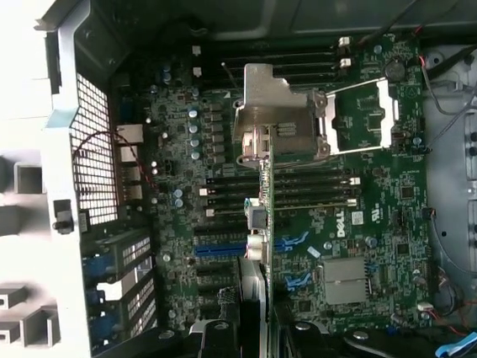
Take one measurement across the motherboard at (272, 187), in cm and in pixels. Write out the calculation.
Actual size ≈ 30.2 cm
Edges: (127, 197), (425, 178)
Apparent size = √((425 - 127)² + (197 - 178)²) = 299 px
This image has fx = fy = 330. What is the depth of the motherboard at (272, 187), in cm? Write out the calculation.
Distance from the camera = focal length · actual size / apparent size = 330 · 30.2 / 299 = 33.3 cm
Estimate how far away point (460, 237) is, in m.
0.356
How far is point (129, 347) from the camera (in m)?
0.093
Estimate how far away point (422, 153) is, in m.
0.334
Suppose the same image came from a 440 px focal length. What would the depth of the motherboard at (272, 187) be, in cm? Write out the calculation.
Distance from the camera = focal length · actual size / apparent size = 440 · 30.2 / 299 = 44.4 cm
